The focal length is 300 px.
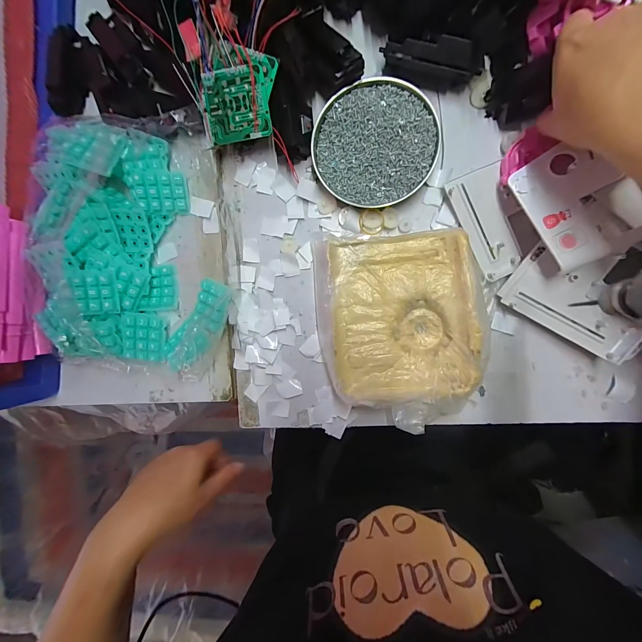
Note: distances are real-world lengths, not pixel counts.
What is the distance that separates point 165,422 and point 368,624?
2.077ft

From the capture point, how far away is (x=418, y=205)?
1.129ft

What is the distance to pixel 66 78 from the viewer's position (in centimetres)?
36.0

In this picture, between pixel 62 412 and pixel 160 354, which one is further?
pixel 62 412

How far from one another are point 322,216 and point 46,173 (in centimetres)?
32.3

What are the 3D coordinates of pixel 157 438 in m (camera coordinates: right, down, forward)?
(-0.589, 0.424, 1.065)

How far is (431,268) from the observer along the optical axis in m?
0.32

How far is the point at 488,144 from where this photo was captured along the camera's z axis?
0.33 meters

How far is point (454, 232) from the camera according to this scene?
30.8cm

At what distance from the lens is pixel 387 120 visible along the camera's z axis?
0.32m

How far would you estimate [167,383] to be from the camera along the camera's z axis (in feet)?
1.23

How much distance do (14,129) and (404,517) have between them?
24.02 inches

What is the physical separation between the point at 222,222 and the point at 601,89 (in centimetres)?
35.8

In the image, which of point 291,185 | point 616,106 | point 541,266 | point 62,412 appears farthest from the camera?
point 62,412

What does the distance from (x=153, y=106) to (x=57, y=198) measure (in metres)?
0.15

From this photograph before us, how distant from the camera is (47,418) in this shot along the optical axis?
72.2 cm

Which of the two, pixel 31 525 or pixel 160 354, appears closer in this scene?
pixel 160 354

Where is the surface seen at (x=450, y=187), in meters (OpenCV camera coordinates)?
(0.141, -0.145, 0.321)

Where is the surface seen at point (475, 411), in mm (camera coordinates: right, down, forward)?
(176, 103, 336)

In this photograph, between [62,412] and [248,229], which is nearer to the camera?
[248,229]

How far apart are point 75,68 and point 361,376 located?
0.51m

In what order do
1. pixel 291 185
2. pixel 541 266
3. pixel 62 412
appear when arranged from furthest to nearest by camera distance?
pixel 62 412
pixel 291 185
pixel 541 266

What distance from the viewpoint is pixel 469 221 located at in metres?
0.33
